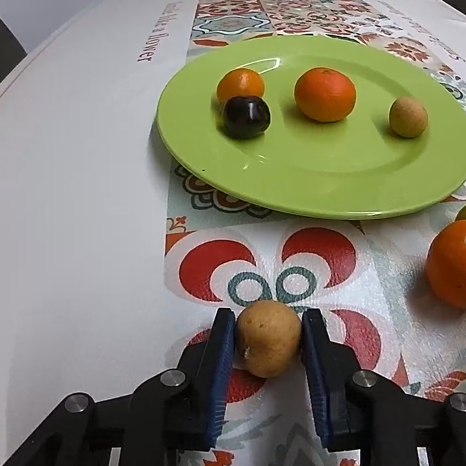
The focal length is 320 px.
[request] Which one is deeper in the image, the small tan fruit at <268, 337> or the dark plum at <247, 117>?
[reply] the dark plum
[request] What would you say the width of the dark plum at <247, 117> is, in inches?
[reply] around 1.1 in
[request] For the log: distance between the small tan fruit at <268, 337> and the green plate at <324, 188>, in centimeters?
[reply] around 8.0 cm
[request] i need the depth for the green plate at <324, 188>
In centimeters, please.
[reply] around 15.4 cm
